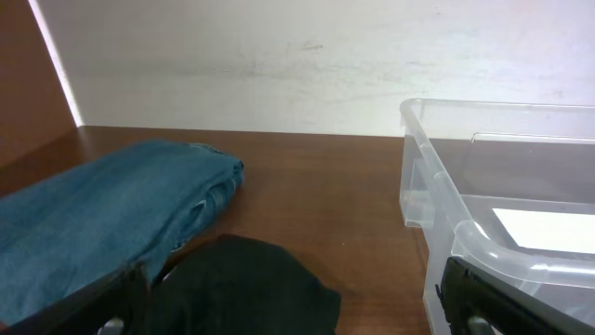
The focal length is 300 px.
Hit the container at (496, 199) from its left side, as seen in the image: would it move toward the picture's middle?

no

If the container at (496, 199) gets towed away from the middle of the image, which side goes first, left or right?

right

